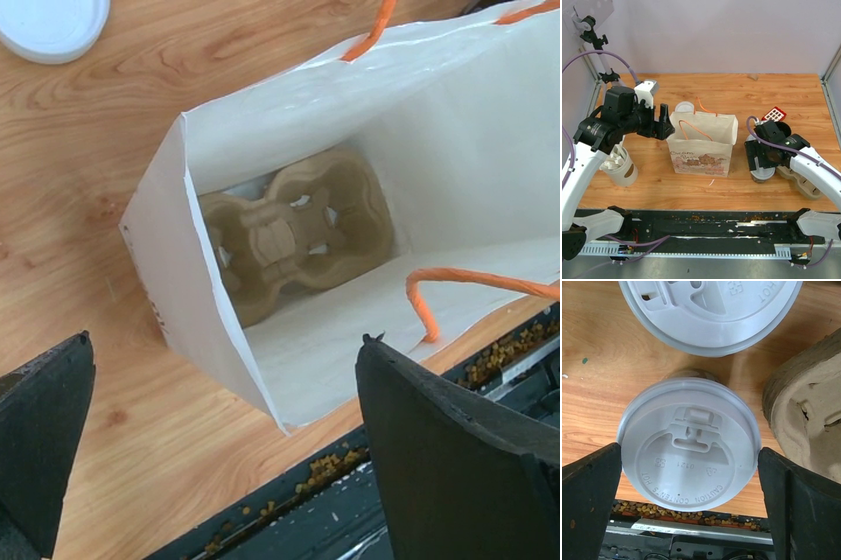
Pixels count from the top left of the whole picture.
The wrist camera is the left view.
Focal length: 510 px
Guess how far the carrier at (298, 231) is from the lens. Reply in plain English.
Its depth is about 45.3 centimetres.
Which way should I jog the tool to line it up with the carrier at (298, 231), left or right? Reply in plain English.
My answer: right.
